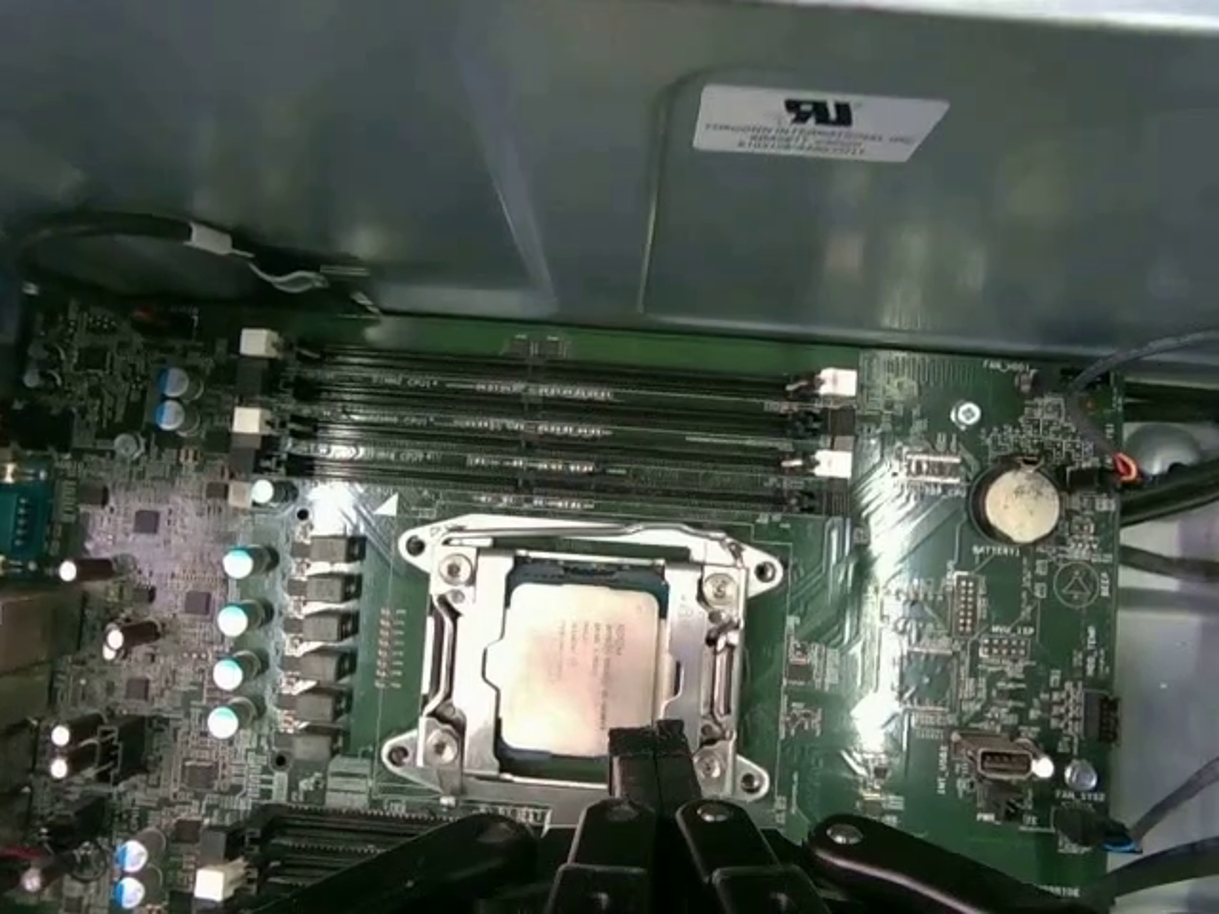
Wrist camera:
0.047 m: is the round coin battery wider than that? (Y/N) -> N.
How far off is the cpu cover from whoever took this picture? Roughly is fine. -> 0.20 m.
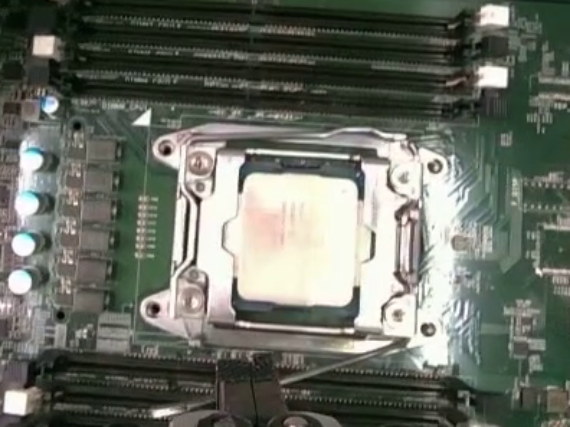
0.2 m: is the silver cpu cover wider than that? (Y/N) -> N.
How far off is the silver cpu cover from whoever took this picture? Roughly is fine. -> 0.19 m.
